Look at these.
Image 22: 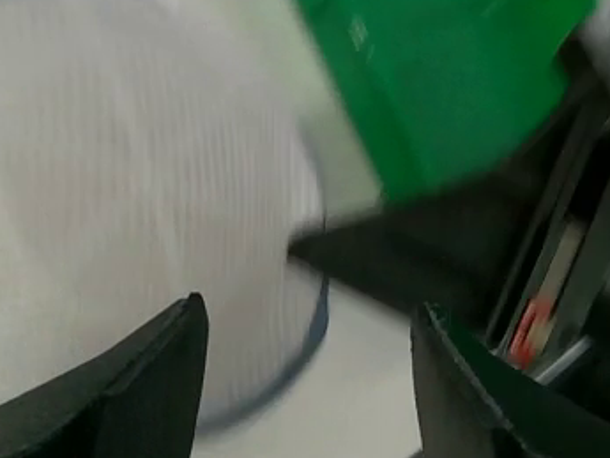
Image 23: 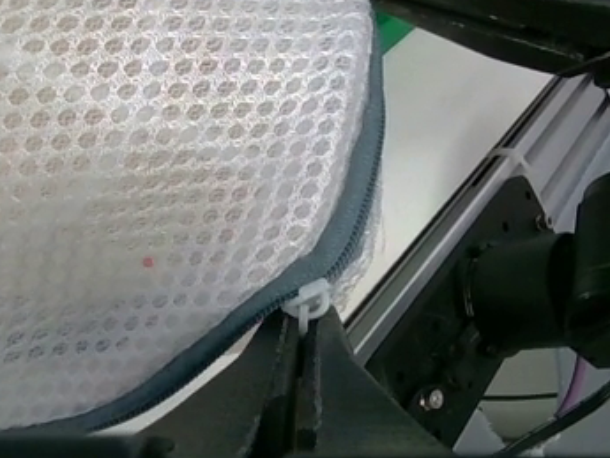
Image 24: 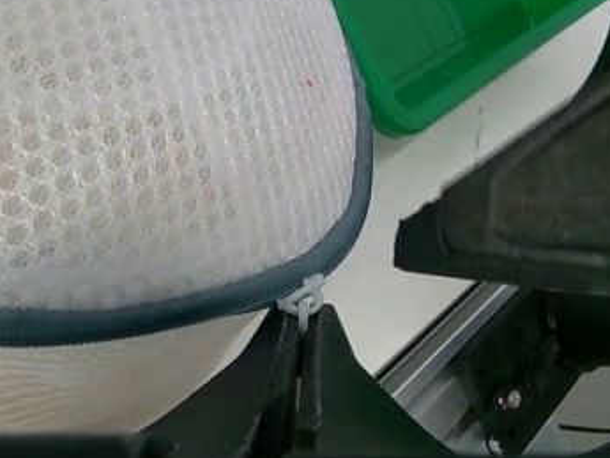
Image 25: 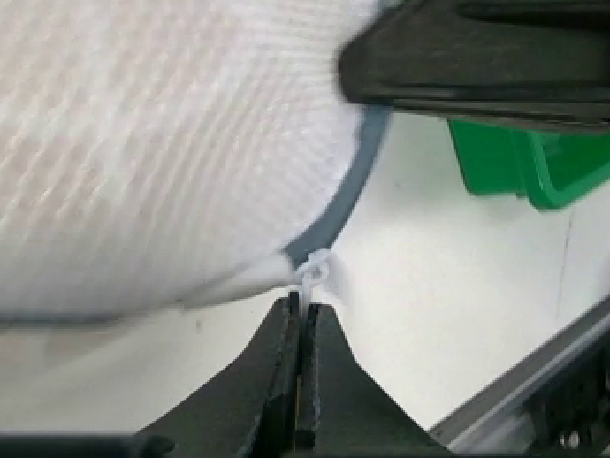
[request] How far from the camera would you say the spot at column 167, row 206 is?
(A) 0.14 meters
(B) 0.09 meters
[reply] A
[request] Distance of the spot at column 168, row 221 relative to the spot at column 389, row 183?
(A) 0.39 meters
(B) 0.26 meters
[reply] B
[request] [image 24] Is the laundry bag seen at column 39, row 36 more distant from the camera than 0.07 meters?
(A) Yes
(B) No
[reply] A
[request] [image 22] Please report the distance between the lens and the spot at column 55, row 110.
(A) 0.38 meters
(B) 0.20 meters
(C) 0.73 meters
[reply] B
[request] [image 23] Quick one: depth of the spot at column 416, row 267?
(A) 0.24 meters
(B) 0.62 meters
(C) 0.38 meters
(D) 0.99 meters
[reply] C
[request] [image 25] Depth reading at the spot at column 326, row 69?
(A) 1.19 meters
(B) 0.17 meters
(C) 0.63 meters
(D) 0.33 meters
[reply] B
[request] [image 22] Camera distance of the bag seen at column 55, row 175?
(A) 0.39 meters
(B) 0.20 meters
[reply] B
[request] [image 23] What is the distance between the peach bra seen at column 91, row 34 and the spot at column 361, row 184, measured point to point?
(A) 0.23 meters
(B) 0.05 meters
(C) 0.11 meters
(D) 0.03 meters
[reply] B
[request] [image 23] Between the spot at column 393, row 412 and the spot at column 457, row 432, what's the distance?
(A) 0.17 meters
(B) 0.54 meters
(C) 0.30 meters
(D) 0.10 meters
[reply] C
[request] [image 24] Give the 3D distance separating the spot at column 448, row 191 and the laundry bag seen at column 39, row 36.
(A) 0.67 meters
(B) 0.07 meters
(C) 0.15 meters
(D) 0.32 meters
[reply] B
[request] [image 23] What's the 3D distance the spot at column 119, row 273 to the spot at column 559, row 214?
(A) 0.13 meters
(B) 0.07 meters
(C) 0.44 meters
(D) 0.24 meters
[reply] C
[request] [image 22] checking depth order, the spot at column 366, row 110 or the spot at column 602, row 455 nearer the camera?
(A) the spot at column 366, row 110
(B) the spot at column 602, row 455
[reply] B
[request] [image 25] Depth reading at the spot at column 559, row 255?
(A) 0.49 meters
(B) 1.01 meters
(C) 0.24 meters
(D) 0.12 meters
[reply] A
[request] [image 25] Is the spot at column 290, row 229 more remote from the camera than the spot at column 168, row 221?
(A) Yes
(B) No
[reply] A
